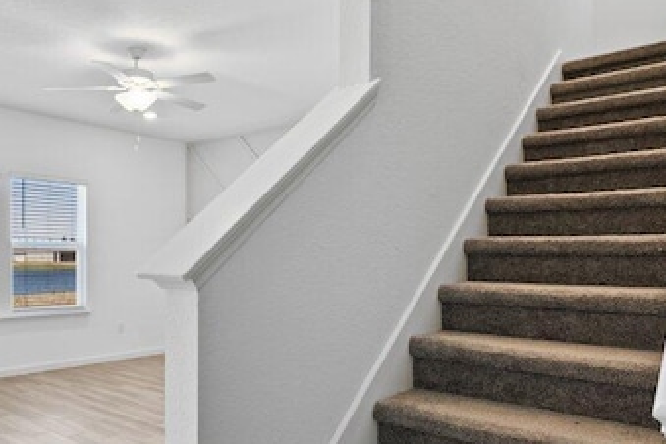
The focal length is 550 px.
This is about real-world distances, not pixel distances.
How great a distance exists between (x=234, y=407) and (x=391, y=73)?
124 centimetres

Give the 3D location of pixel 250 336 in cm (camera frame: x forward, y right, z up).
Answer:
(133, -21, -29)

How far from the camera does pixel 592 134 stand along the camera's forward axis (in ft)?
9.01

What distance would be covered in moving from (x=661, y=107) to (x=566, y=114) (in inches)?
14.1

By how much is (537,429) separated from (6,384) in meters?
4.96

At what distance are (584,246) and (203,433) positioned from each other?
5.02 ft

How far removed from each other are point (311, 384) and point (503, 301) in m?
0.83

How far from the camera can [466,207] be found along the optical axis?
7.91 ft

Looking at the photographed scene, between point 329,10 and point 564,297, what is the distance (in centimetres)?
250

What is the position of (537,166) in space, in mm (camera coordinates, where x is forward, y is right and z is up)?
(2659, 847, 227)

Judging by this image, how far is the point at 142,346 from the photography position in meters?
6.49

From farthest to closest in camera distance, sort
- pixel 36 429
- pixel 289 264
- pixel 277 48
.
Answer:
1. pixel 277 48
2. pixel 36 429
3. pixel 289 264

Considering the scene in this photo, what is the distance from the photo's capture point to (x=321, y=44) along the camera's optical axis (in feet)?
13.9

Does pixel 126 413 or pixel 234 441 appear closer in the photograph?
pixel 234 441

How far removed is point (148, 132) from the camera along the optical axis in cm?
661

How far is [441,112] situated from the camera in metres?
2.25

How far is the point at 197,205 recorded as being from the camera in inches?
283

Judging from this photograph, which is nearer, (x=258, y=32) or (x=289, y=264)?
(x=289, y=264)

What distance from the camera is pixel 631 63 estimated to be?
3469 mm

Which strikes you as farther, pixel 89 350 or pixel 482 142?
pixel 89 350

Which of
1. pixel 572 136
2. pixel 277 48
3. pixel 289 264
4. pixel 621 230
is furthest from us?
pixel 277 48

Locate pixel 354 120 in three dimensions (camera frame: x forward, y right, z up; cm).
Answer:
(175, 5, 30)

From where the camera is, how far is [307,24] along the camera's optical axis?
3.89 m
